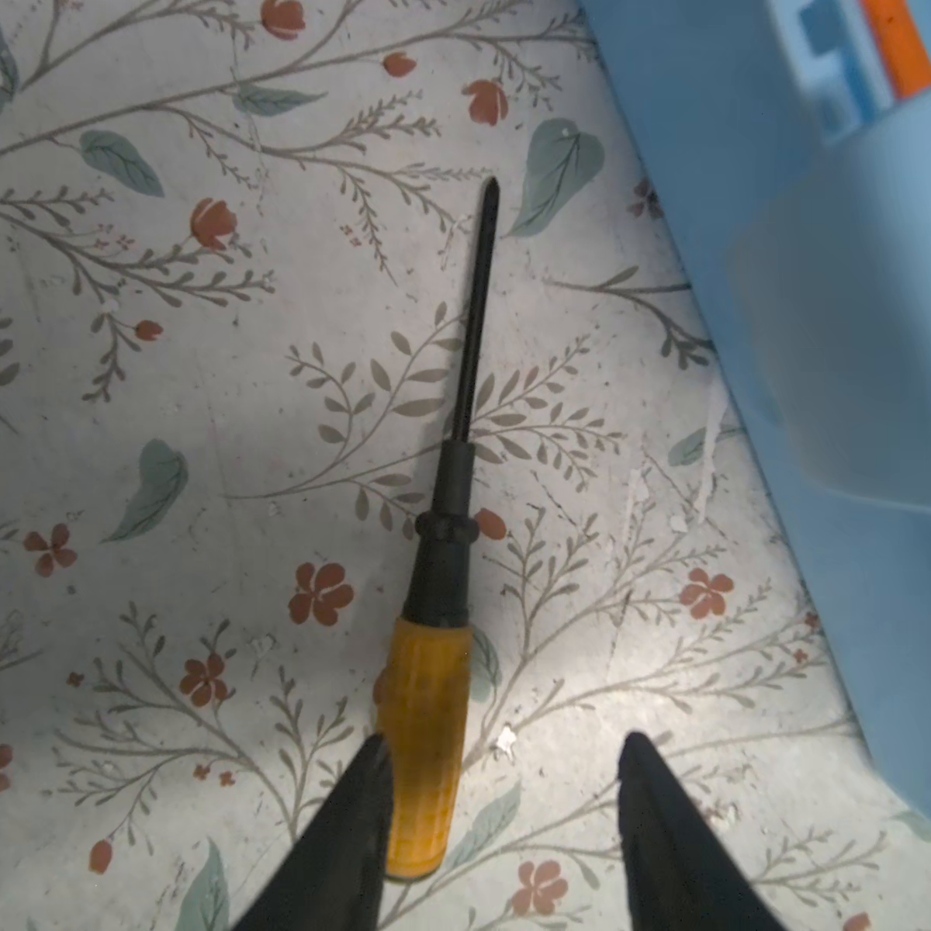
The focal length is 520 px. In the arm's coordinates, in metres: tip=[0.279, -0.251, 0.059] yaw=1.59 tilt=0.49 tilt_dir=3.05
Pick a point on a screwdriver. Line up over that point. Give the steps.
Screwdriver: pixel (427, 673)
Spot straight below the gripper: (488, 672)
Gap right in the image ≈ -0.015 m
Gap up in the image ≈ 0.006 m
Image right, in the arm's axes = (cos(yaw), sin(yaw)) = (cos(1.59), sin(1.59)) = (-0.019, 1.000)
Image up, in the arm's axes = (-sin(yaw), cos(yaw)) = (-1.000, -0.019)
Move = gap right × image right + gap up × image up = -0.015 × (-0.019, 1.000) + 0.006 × (-1.000, -0.019) = (-0.006, -0.015) m
Goal = tip + move = (0.279, -0.251) + (-0.006, -0.015) = (0.273, -0.266) m
Distance to move = √((-0.006)² + (-0.015)²) = 0.016 m
Lined up already (within 0.02 m)? 0.016 < 0.02, so yes
